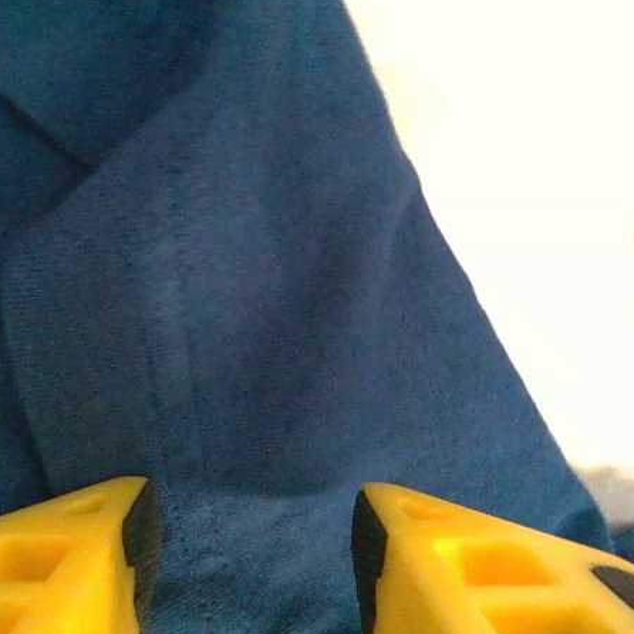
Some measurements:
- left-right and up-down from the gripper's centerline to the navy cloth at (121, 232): left: 0.8 inches / up: 1.7 inches
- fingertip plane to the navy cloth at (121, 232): 0.5 inches
